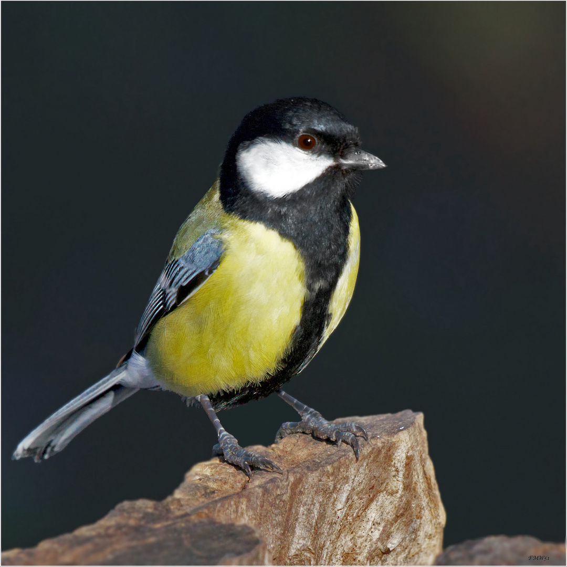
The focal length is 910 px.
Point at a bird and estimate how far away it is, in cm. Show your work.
Location: (248, 283)
Opposite edges: (41, 459), (344, 119)
Span in the image = sqrt((344 - 41)**2 + (459 - 119)**2) = 455 px
True span ~ 12.5 cm
Distance = focal length * true span / span in the image = 910 * 12.5 / 455 = 25.0 cm
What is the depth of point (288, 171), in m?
0.244
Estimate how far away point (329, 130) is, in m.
0.243
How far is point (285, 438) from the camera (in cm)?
27.6
